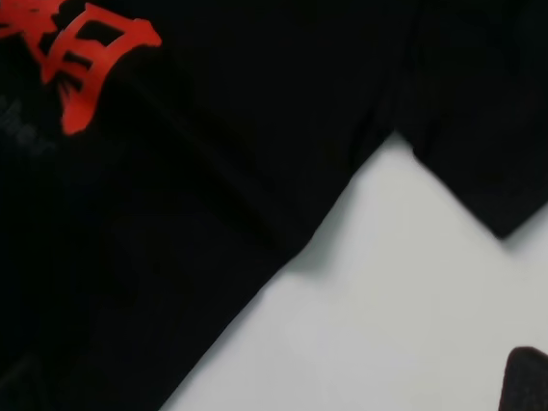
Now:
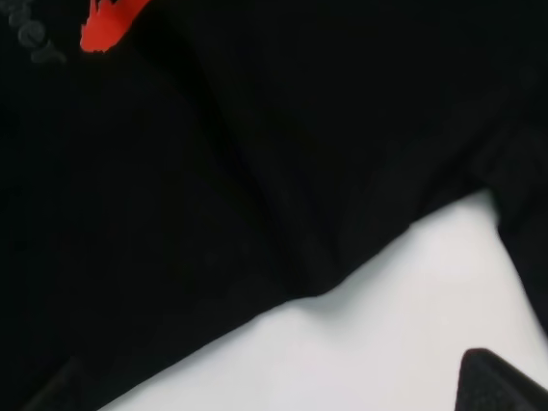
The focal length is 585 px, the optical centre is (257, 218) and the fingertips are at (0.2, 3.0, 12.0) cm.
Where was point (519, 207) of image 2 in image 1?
[425, 135]
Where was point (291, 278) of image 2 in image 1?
[274, 249]
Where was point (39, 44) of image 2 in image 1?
[33, 142]
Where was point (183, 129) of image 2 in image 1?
[160, 167]
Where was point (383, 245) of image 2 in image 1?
[334, 200]
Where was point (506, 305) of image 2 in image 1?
[444, 211]
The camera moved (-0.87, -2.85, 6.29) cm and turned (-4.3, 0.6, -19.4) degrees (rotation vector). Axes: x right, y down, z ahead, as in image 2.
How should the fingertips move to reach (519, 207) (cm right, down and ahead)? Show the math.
In image 1: (425, 135)
Lens distortion: small
With the camera's turn undone = (425, 135) rotated by (4.3, -0.6, 19.4) degrees = (446, 151)
Disparity in x = 446 - 519 = -73 px
Pixels from centre = 446 - 257 = 189 px
Depth = (focal length * move right - pixels from centre * move ahead) / disparity = (585 * (-0.87) - 189 * 6.29) / (-73) = (-508.95 - 1188.81) / (-73) = -1697.76 / (-73) = 23.3 cm
Right of the camera = (x - centre x) * depth / focal length = (519 - 257) * 23.3 / 585 = 10.4 cm
Down from the camera = (y - centre y) * depth / focal length = (207 - 218) * 23.3 / 585 = -0.4 cm
Offset = (right, down, depth) - fingertips = (10.4, -0.4, 23.3) - (0.2, 3.0, 12.0) = (10.2, -3.4, 11.3) cm
Between the fingers? no
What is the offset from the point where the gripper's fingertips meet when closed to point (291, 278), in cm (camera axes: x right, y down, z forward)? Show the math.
In image 1: (274, 249)
Lens distortion: small
With the camera's turn undone = (274, 249) rotated by (4.3, -0.6, 19.4) degrees = (264, 209)
Disparity in y = 209 - 278 = -69 px
Pixels from centre = 209 - 218 = -9 px
Depth = (focal length * move down - pixels from centre * move ahead) / disparity = (585 * (-2.85) - (-9) * 6.29) / (-69) = (-1667.25 - (-56.61)) / (-69) = -1610.64 / (-69) = 23.3 cm
Right of the camera = (x - centre x) * depth / focal length = (291 - 257) * 23.3 / 585 = 1.4 cm
Down from the camera = (y - centre y) * depth / focal length = (278 - 218) * 23.3 / 585 = 2.4 cm
Offset = (right, down, depth) - fingertips = (1.4, 2.4, 23.3) - (0.2, 3.0, 12.0) = (1.2, -0.6, 11.3) cm
Between the fingers? no
